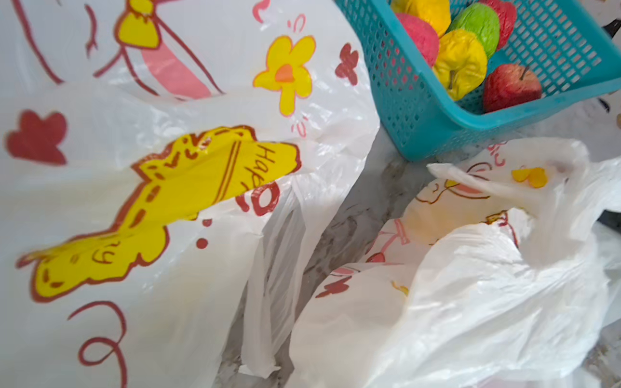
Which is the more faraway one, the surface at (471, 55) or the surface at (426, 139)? The surface at (471, 55) is further away.
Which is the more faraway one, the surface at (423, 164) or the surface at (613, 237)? The surface at (423, 164) is further away.
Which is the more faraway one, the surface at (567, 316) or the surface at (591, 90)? The surface at (591, 90) is further away.
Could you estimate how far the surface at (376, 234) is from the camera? I'd estimate 30.6 centimetres.
